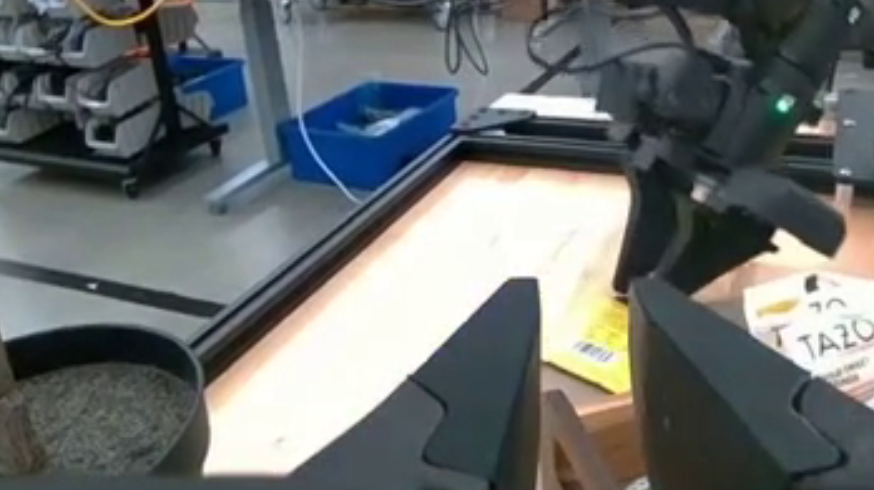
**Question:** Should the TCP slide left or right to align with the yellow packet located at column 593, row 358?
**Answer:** Right

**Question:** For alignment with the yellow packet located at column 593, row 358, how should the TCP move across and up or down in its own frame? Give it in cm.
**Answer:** 3.1 cm to the right, then 18.1 cm down

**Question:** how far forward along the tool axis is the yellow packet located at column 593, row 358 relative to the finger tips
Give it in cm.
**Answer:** ~27.6 cm

